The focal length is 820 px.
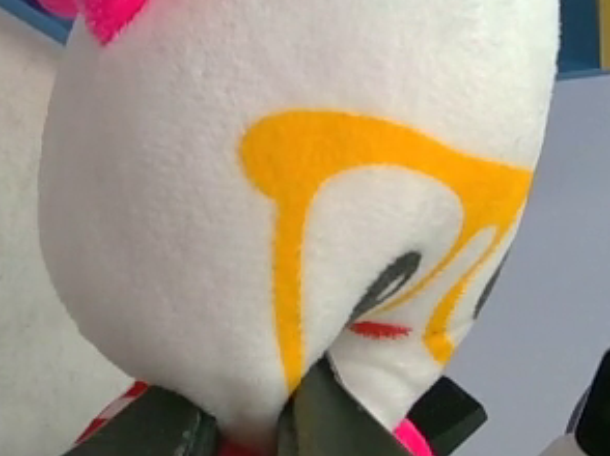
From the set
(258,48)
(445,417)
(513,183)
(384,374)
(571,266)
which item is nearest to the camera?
(258,48)

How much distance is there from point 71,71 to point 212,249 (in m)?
0.030

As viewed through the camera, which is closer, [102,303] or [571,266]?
[102,303]

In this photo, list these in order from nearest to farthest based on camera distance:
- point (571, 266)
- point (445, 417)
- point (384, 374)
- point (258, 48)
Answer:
point (258, 48)
point (384, 374)
point (445, 417)
point (571, 266)

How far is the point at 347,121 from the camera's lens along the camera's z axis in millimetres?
99

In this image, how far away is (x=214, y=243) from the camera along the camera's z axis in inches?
3.90

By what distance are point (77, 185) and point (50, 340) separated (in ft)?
1.030

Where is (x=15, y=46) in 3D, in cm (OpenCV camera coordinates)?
(-13.8, -8.7, 38.8)

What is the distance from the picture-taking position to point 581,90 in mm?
812

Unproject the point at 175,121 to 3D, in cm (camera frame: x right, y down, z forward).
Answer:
(-1.5, -1.3, 9.7)

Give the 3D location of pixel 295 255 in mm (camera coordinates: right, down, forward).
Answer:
(-1, 3, 102)

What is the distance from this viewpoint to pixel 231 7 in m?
0.097

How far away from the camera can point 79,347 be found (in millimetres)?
418

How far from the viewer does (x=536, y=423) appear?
0.777 m

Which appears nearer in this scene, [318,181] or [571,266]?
[318,181]

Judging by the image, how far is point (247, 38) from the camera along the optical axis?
9.7 cm

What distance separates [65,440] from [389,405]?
0.287 metres

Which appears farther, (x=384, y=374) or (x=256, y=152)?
(x=384, y=374)

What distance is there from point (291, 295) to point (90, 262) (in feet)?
0.086

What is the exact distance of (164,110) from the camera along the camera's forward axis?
9.7 cm

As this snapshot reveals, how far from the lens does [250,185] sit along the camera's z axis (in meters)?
0.098

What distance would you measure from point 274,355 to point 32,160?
32.1cm
